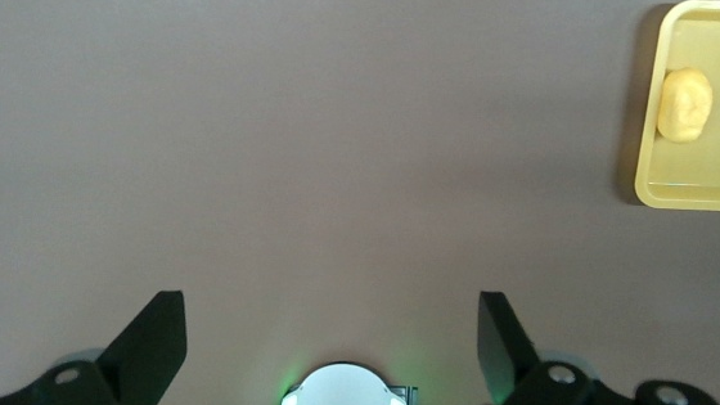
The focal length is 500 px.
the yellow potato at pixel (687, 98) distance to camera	59.6 centimeters.
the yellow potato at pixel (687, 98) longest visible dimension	8.9 centimeters.
